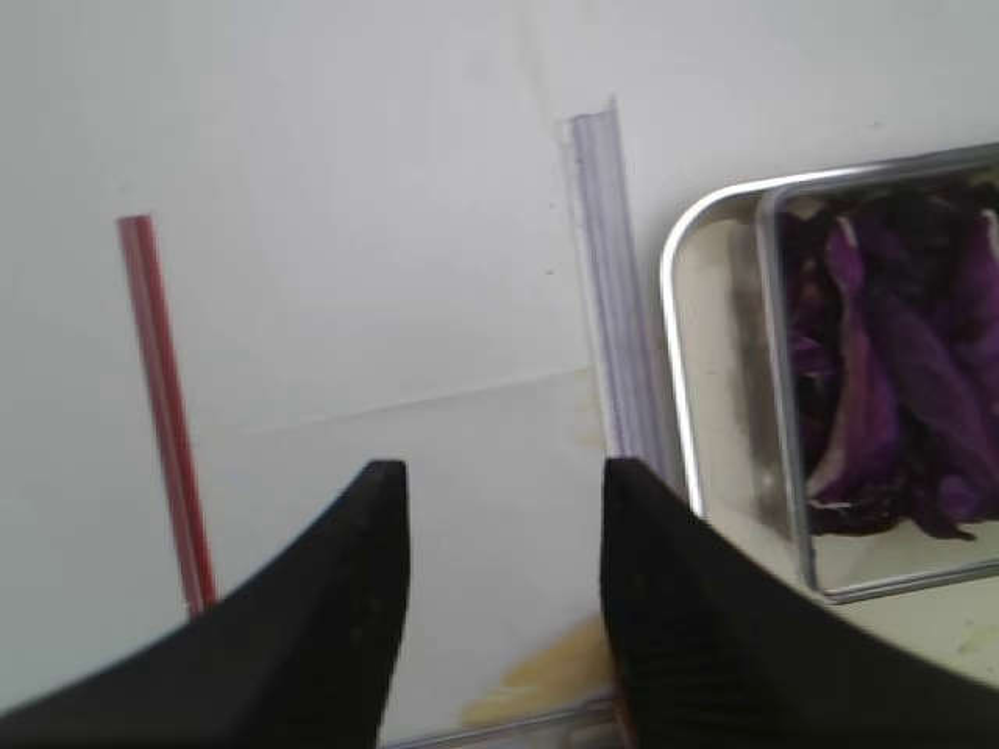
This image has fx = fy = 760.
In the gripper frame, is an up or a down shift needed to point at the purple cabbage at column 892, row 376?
down

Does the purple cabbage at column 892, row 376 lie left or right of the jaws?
right

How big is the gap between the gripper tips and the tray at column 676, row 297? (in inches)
7.1 in

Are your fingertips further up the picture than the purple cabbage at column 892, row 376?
nope

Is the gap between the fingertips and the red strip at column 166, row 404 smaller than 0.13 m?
nope

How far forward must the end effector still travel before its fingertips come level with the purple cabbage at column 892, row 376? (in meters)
0.130 m

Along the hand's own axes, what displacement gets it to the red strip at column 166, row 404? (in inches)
4.8 in to the left, 2.2 in down, 6.0 in forward

